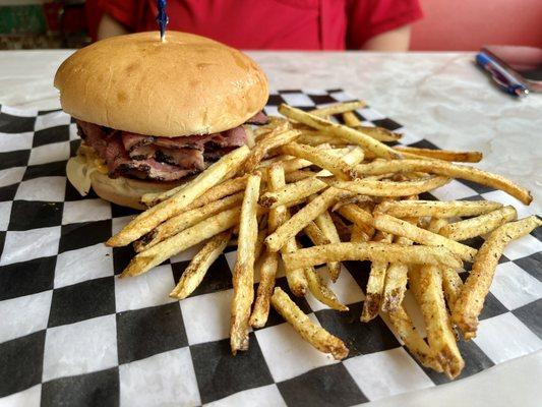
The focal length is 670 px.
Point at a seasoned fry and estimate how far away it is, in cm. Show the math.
Position in the image: (370, 254)
Edge pixels: (283, 256), (454, 254)
Size in pixels = sqrt((454 - 283)^2 + (256 - 254)^2) = 171 px
Real size ≈ 8.2 cm
Depth = focal length * real size / size in pixels = 670 * 8.2 / 171 = 32.1 cm
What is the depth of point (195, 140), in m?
0.387
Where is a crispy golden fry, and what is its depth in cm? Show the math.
Position in the image: (445, 172)
Edge pixels: (358, 164), (529, 192)
Size in pixels = sqrt((529 - 358)^2 + (192 - 164)^2) = 173 px
Real size ≈ 9.8 cm
Depth = focal length * real size / size in pixels = 670 * 9.8 / 173 = 38.0 cm
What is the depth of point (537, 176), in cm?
45.7
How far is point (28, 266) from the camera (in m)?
0.357
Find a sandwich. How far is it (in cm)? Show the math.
Position in the image: (156, 111)
Edge pixels: (80, 135), (263, 74)
Size in pixels = sqrt((263 - 80)^2 + (135 - 74)^2) = 193 px
Real size ≈ 11.1 cm
Depth = focal length * real size / size in pixels = 670 * 11.1 / 193 = 38.5 cm
